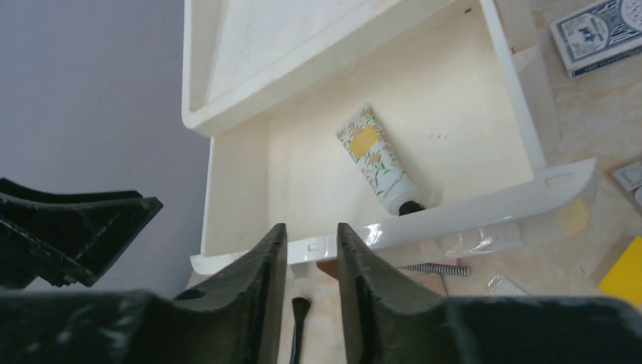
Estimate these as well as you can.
Q: Is the fingertip distance to the white floral tube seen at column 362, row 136 shorter than 6 cm? Reply YES or NO.
A: NO
Q: my fingertips and the yellow block seen at column 621, row 283, less than 10 cm apart? Reply YES or NO.
A: NO
Q: For alignment with the blue-grey patterned card box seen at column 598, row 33, what lateral step should the arm take? Reply in plain English.
A: 27.4 cm to the right.
Q: After going 10 cm forward, am I still short of the blue-grey patterned card box? Reply YES or NO.
A: YES
